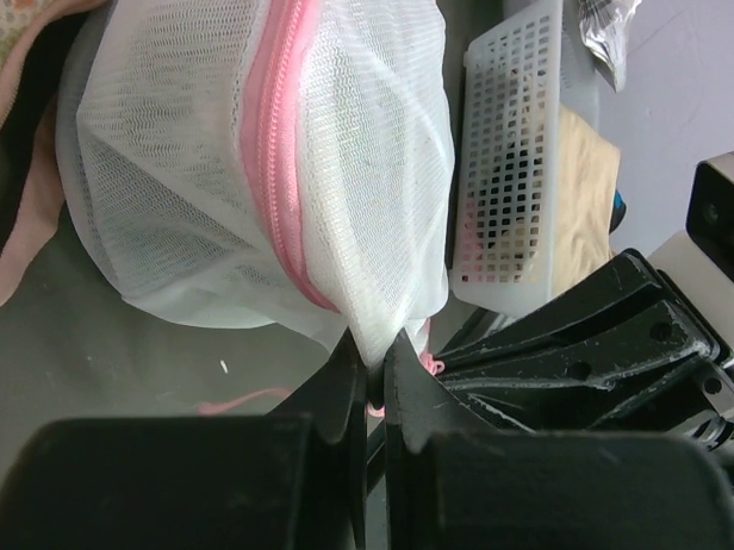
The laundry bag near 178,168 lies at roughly 11.8 cm from the camera.
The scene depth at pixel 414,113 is 14.3 cm.
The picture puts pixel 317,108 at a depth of 10.3 cm.
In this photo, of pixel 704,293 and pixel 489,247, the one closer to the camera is pixel 704,293.
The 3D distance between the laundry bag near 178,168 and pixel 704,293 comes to 20.0 cm.
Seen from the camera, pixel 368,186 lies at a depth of 12.0 cm.
